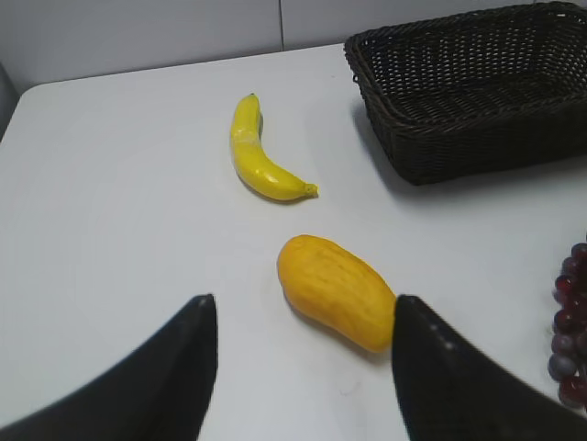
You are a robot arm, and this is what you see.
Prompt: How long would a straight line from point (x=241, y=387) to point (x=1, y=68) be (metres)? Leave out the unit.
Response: 0.592

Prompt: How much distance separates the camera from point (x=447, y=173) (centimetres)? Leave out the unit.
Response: 48.9

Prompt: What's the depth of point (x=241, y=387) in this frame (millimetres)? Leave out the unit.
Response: 347

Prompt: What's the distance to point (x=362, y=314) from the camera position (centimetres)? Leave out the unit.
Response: 34.3

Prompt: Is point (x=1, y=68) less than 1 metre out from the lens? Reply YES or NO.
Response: YES

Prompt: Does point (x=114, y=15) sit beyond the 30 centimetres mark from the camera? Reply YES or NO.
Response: YES

